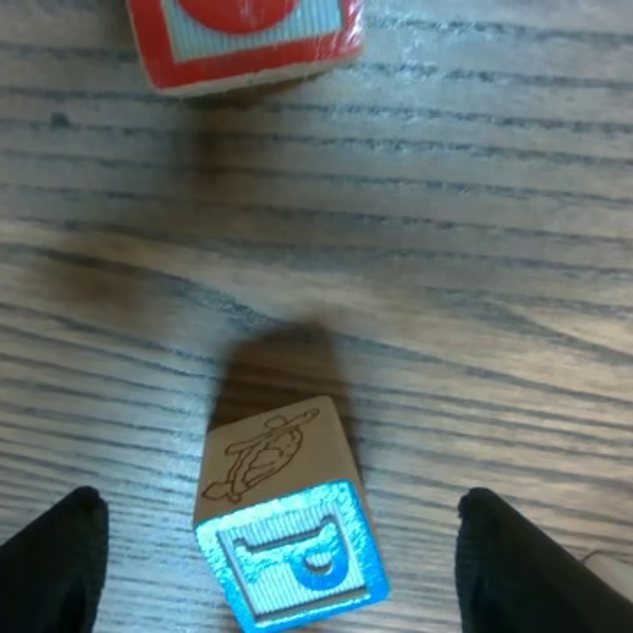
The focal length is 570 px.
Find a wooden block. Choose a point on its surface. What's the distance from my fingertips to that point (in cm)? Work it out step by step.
Where the fingertips would meet: at (269, 520), depth: about 9.5 cm
Wooden block: at (282, 516), depth: about 10.0 cm
Ahead = object depth - fingertip depth = 10.0 - 9.5 = 0.5 cm
Right of the fingertips: about 0.2 cm
Down from the fingertips: about 0.1 cm
Distance = sqrt(ahead^2 + right^2 + down^2) = sqrt(0.5^2 + 0.2^2 + 0.1^2) = 0.5 cm
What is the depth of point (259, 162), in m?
0.108
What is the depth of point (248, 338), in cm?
12.0
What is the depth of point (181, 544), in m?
0.138
